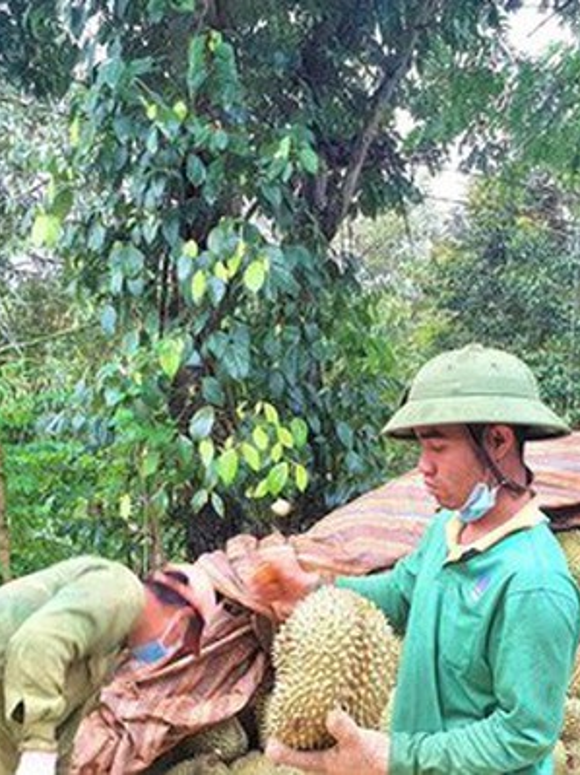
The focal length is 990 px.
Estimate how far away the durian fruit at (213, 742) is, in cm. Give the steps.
Edges: (186, 758), (247, 729)
Real span ≈ 16.8 cm
Span in the image = √((247 − 186)² + (758 − 729)²) = 68 px
Distance from the camera = focal length × real span / span in the image = 990 × 16.8 / 68 = 244.6 cm
